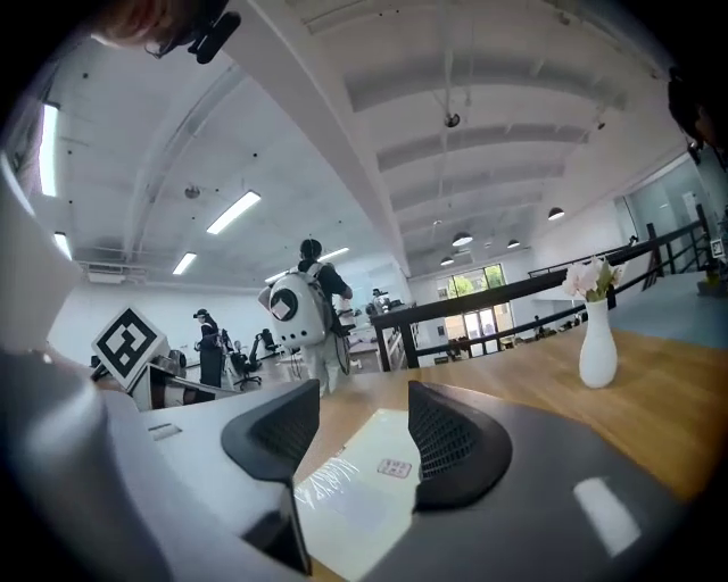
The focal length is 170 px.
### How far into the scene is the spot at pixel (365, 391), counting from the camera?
Approximately 60.9 cm.

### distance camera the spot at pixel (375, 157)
Approximately 264.3 cm.

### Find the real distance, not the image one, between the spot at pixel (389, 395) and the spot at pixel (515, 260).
Approximately 746.4 cm.

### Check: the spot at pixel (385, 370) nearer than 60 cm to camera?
Nope.

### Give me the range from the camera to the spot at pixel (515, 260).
Approximately 520.1 cm.

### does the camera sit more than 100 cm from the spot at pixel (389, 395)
Nope.

